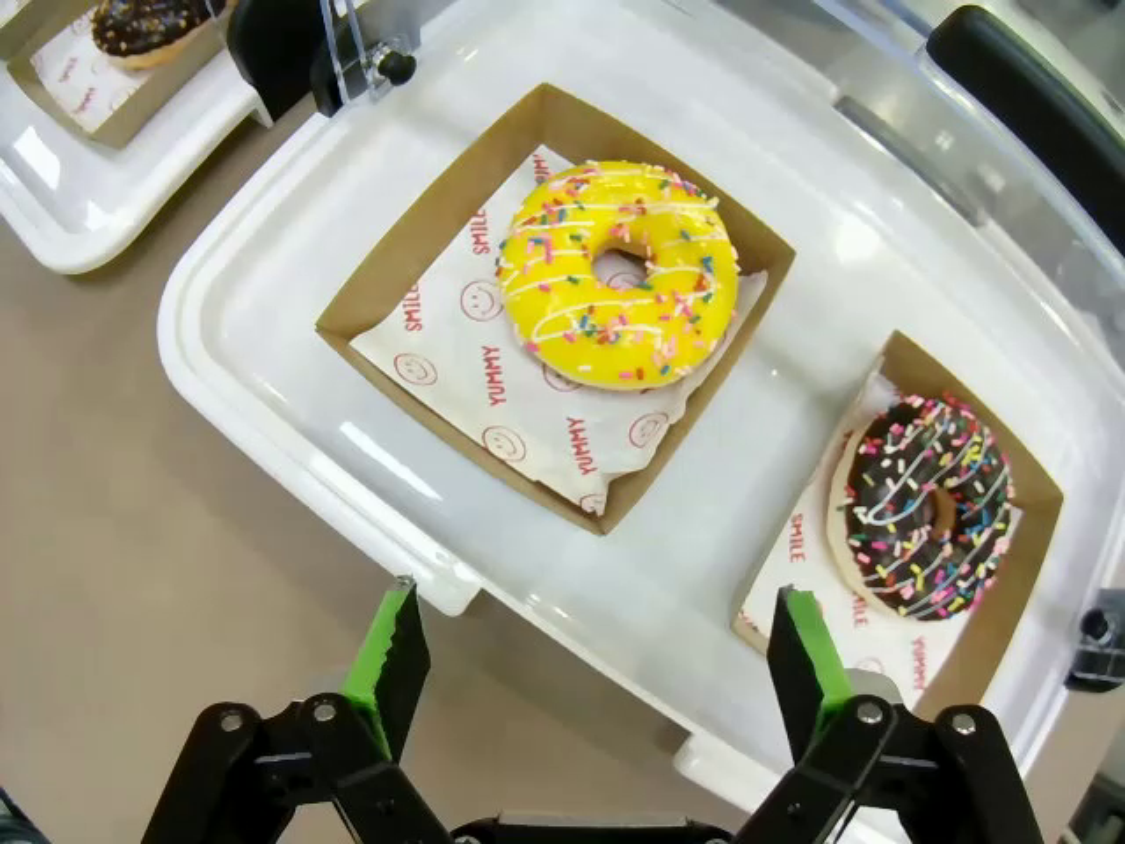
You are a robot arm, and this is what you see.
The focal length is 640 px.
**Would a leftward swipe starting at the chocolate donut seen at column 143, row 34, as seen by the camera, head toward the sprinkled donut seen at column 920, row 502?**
no

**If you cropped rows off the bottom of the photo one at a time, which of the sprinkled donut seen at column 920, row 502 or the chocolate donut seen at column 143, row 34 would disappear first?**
the sprinkled donut

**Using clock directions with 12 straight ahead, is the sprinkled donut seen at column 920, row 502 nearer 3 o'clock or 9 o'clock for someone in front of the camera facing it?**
9 o'clock

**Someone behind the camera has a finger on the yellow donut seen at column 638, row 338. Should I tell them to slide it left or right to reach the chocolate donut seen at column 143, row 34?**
left

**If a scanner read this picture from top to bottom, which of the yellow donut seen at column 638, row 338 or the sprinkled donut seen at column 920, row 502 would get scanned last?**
the sprinkled donut

